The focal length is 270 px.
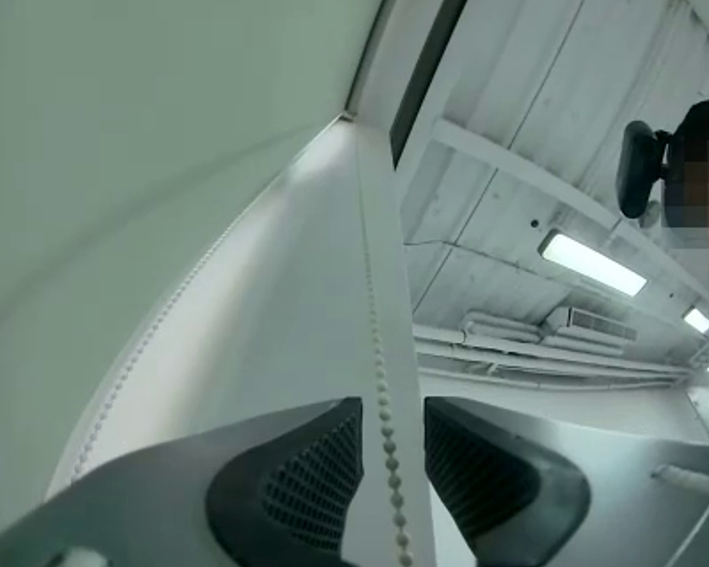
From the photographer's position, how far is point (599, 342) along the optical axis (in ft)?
6.07

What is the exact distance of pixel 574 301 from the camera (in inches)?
72.20

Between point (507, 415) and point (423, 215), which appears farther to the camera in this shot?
point (423, 215)

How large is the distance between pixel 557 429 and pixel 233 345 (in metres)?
0.21

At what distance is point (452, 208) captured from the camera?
58.35 inches

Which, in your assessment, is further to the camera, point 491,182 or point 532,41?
point 491,182

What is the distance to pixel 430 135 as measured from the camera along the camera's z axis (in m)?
1.06

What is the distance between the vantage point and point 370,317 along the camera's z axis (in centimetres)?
25.4

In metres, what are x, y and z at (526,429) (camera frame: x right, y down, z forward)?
(0.056, 0.050, 0.073)

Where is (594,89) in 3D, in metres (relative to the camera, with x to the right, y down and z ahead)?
(1.270, -1.052, 0.911)

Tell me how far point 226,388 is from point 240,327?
0.05 m

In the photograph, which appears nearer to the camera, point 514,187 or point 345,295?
point 345,295

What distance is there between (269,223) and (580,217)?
194.7 centimetres

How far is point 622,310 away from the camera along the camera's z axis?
1.84m

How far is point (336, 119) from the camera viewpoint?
0.85 m

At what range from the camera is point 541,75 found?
938mm

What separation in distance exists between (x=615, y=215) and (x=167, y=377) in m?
2.12

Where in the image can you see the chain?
(377,354)
